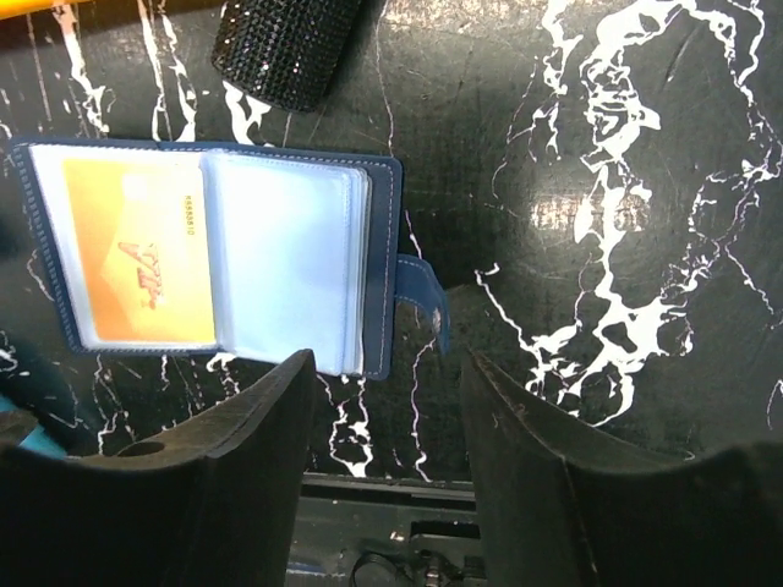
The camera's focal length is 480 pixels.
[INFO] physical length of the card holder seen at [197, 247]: 174 mm
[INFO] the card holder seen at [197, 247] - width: 96 mm
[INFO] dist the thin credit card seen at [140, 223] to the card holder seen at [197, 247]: 26 mm
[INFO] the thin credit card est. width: 56 mm
